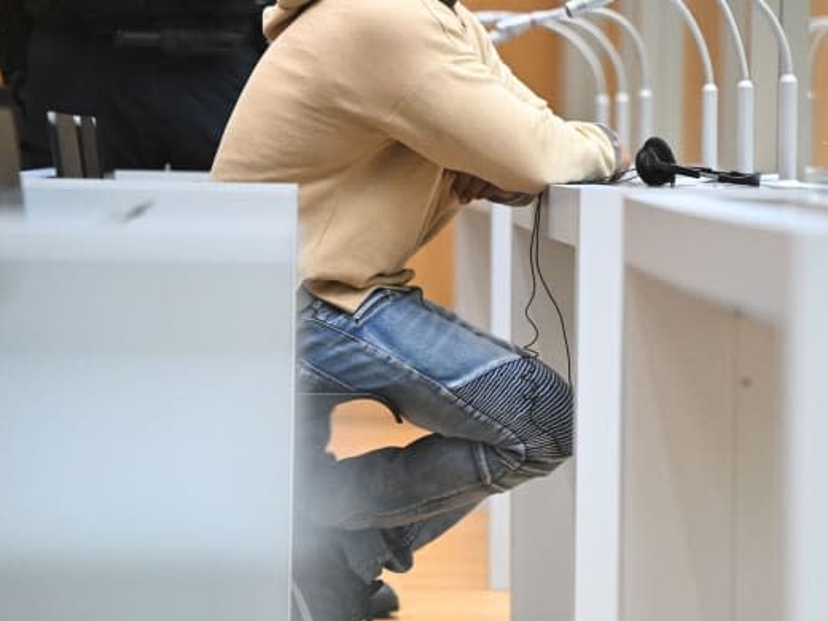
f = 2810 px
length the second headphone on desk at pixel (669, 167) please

roughly 0.19 m

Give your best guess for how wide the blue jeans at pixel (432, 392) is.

roughly 0.42 m

